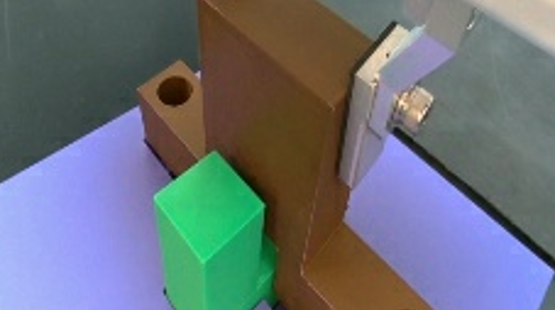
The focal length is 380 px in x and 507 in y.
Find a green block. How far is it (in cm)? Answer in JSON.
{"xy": [211, 242], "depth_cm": 13.4}
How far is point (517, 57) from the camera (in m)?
0.299
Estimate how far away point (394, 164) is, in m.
0.244
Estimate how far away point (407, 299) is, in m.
0.157
